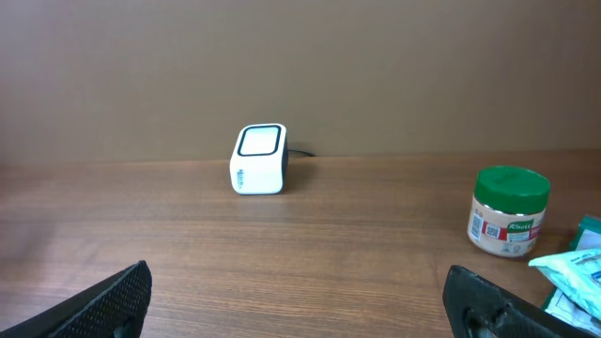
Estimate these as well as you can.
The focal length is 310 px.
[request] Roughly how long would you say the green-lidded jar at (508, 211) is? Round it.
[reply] 10 cm
